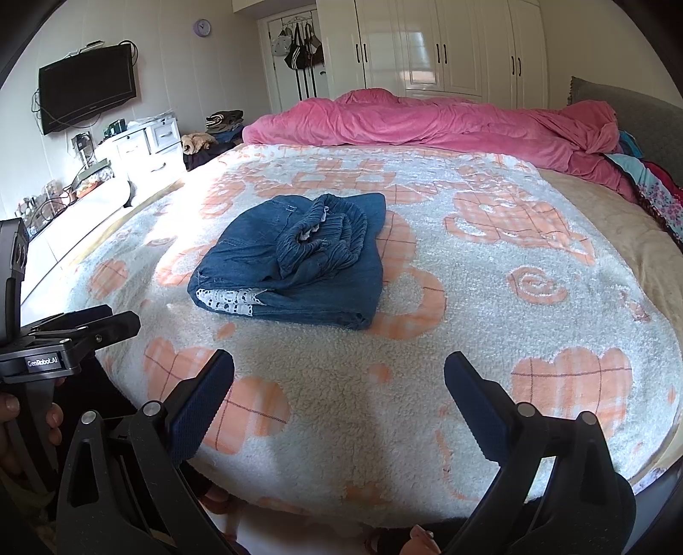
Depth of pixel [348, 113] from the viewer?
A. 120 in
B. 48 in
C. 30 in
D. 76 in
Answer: C
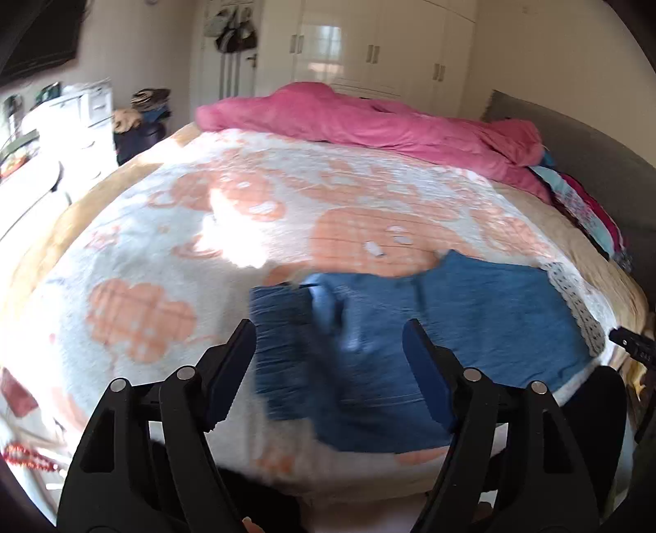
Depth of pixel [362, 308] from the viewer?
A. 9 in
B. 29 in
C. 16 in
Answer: A
